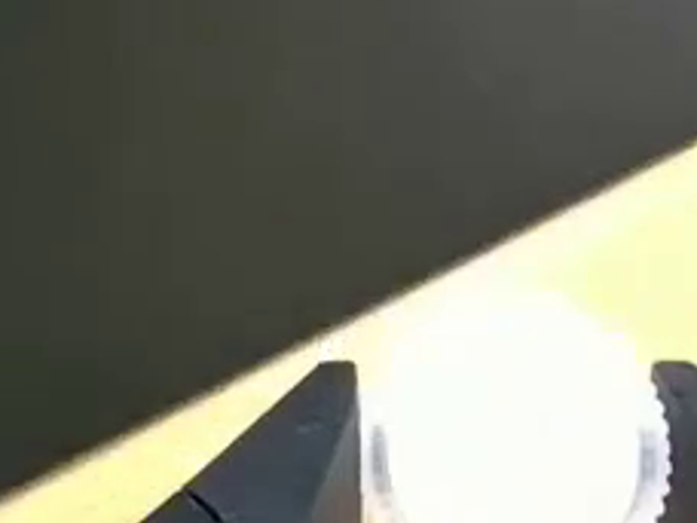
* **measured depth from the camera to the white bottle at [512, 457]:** 9.7 cm
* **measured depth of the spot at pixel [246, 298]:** 21.0 cm
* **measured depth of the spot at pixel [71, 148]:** 22.0 cm
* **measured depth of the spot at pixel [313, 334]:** 20.7 cm
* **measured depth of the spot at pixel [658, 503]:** 9.5 cm
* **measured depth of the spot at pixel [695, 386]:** 9.5 cm
